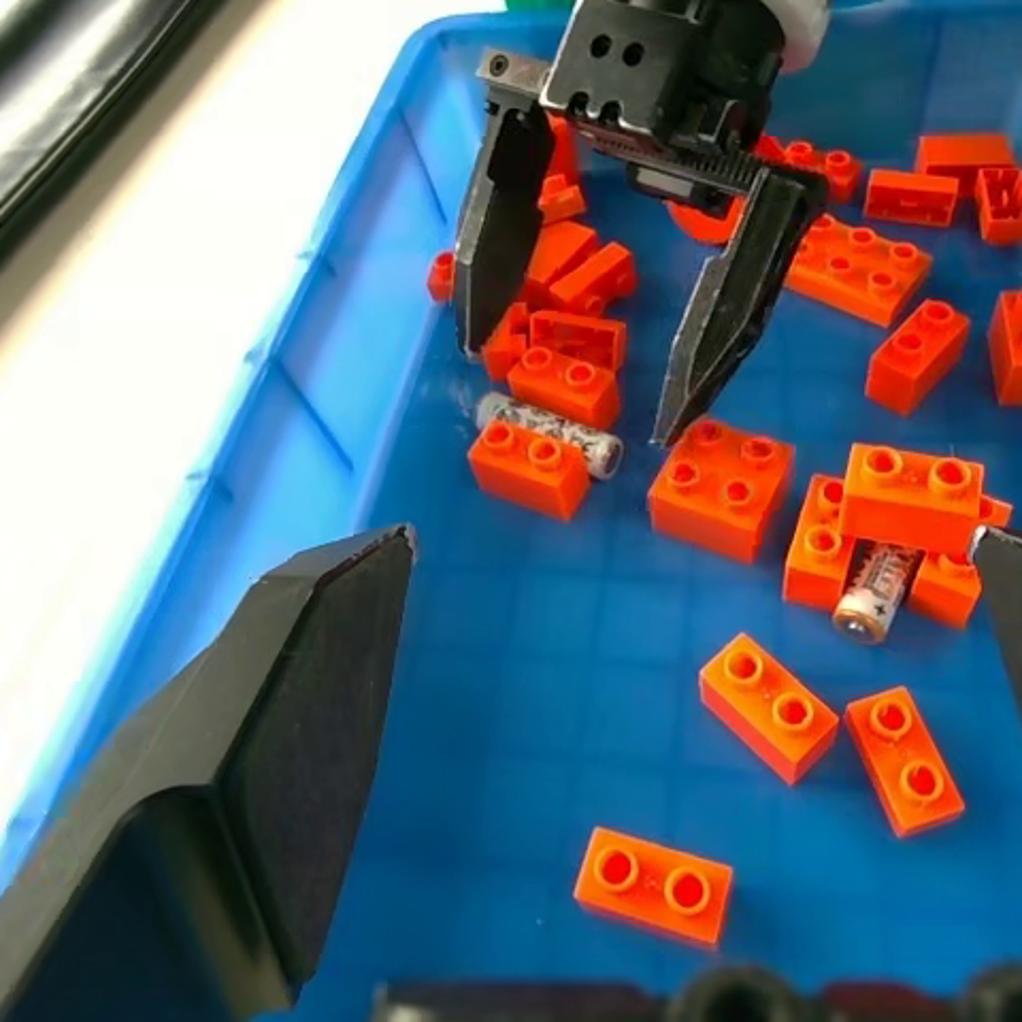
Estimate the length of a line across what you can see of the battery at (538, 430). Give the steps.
Real span ≈ 4.6 cm
Endpoints: (478, 406), (619, 462)
Apparent span = sqrt((619 - 478)^2 + (462 - 406)^2) = 152 px
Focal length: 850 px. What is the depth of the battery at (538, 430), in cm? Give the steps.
Depth = focal length * real span / apparent span = 850 * 4.6 / 152 = 25.7 cm
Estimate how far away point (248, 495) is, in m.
0.196
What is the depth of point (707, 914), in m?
0.165
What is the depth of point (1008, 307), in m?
0.240
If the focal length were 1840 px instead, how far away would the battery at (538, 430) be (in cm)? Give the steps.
Depth = focal length * real span / apparent span = 1840 * 4.6 / 152 = 55.7 cm
